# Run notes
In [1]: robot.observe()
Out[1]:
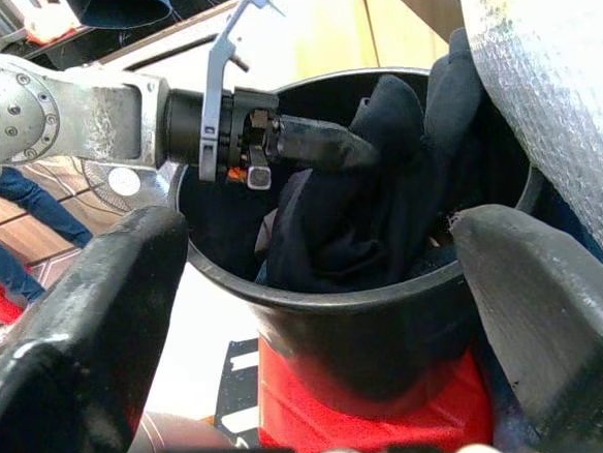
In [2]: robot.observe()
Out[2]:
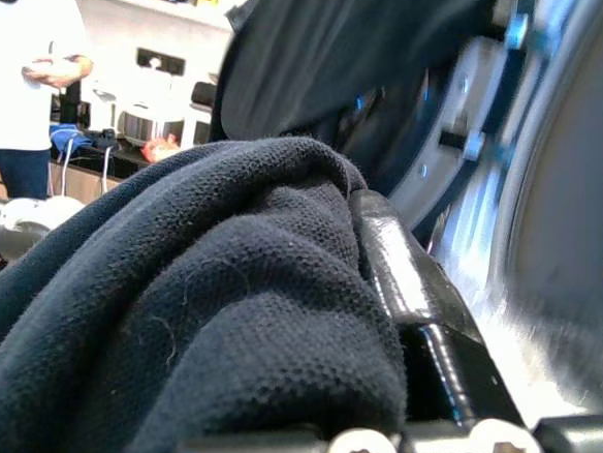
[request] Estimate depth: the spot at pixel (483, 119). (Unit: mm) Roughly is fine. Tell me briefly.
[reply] Roughly 297 millimeters from the viewpoint.
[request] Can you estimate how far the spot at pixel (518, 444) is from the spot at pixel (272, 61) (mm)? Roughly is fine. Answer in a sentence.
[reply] They're about 436 millimeters apart.
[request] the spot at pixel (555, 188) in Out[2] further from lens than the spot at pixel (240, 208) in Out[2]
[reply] Yes
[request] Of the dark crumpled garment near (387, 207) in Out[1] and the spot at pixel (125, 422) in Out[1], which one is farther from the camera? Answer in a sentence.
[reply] The dark crumpled garment near (387, 207) in Out[1] lies farther out.
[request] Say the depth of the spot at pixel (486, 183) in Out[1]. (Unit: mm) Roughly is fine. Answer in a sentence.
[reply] That's 382 millimeters.
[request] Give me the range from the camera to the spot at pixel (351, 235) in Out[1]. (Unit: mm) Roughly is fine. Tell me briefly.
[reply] Roughly 355 millimeters.
